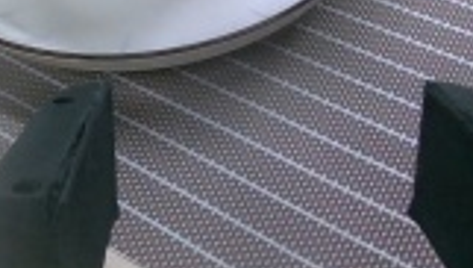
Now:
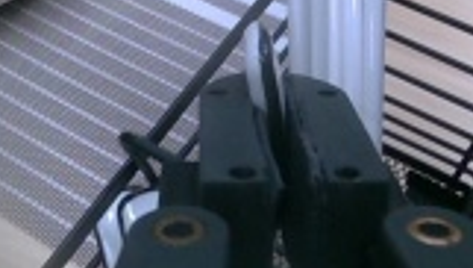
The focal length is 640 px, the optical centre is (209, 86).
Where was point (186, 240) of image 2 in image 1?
on the gripper
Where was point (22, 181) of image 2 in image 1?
out of view
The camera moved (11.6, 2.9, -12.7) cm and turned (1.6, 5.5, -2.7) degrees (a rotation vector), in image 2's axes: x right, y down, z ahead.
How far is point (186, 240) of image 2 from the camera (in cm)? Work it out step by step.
Match in image 1: it moves with the camera, so can't triangulate
Depth by eye ≈ 6.9 cm
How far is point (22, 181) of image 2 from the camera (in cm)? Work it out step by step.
Match in image 1: out of view, so can't triangulate
Depth by eye ≈ 29.1 cm
